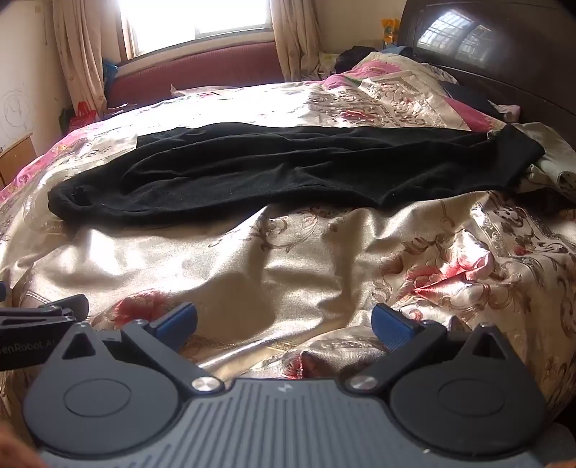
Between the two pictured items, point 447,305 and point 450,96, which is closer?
point 447,305

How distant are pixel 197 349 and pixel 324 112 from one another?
2.182ft

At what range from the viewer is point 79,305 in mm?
132

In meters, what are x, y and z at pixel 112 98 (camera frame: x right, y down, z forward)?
(-1.553, -1.298, 1.776)

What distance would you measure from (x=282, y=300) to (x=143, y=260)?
14.9cm

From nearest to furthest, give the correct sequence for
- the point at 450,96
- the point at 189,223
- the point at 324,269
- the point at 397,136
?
1. the point at 324,269
2. the point at 189,223
3. the point at 397,136
4. the point at 450,96

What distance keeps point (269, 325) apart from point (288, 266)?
0.059 metres

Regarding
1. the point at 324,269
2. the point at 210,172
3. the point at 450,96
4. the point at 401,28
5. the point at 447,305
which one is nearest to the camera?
the point at 447,305

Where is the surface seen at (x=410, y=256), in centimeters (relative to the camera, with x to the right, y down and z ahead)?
(11.9, 1.3, 23.4)

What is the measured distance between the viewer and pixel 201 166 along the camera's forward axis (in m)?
0.411

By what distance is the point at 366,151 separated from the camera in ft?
1.227

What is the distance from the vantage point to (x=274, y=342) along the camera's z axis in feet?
0.593

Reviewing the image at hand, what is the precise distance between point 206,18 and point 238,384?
2726 millimetres

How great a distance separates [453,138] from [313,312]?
408 mm

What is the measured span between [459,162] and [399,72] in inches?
23.38

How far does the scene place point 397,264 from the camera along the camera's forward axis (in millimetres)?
233

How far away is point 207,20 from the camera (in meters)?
1.718

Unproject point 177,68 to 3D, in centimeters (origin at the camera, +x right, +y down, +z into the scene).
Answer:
(-90.6, -145.8, 177.1)

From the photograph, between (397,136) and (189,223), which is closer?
(189,223)

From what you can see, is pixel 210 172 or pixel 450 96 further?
pixel 450 96

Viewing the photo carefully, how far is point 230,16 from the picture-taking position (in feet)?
5.665

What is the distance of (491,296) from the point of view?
13.7 centimetres

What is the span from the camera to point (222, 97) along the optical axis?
0.992 metres
